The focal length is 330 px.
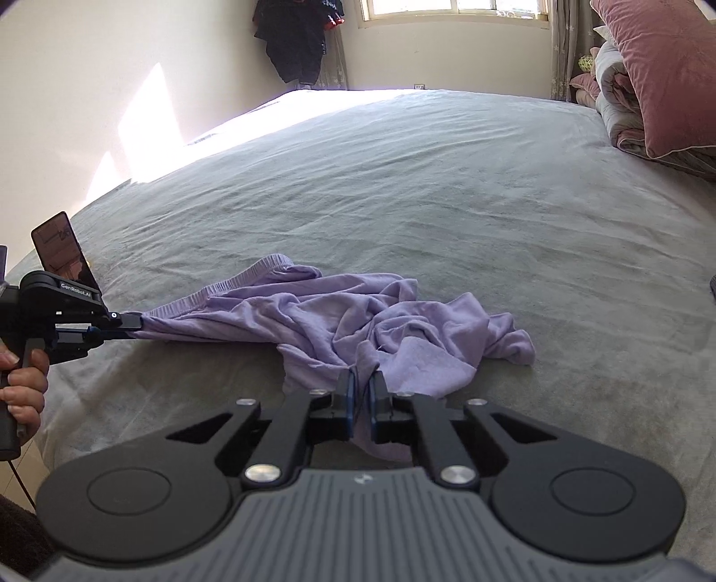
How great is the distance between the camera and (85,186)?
47.00 inches

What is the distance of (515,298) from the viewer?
1.003 feet

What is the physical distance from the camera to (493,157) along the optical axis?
58.8 centimetres

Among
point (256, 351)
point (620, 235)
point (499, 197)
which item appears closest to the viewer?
point (256, 351)

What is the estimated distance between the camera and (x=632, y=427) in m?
0.18

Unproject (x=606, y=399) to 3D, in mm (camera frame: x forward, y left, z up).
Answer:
(206, -199, -82)

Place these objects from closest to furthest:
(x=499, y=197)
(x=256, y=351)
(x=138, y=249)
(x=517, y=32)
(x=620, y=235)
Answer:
(x=256, y=351)
(x=620, y=235)
(x=499, y=197)
(x=138, y=249)
(x=517, y=32)

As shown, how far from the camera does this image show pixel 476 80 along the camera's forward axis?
194.2cm

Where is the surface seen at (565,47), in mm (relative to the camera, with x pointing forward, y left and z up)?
(1372, -1331, 1616)

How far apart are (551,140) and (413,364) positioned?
2.564 ft

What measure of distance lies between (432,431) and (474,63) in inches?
102.73

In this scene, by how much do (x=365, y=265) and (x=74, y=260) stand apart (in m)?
0.47

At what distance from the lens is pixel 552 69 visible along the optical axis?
1534 mm

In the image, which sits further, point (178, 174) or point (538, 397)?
point (178, 174)

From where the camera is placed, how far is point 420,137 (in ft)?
2.38

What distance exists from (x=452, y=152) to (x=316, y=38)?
2054mm

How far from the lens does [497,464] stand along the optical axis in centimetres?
6.2

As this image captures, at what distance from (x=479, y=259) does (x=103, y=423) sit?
0.45 metres

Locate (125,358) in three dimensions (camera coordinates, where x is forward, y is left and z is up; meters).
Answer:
(0.311, 0.272, -0.071)

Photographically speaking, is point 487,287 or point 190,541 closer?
point 190,541

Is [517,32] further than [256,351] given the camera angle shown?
Yes

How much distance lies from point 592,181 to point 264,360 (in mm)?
613

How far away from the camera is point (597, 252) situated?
33.9cm
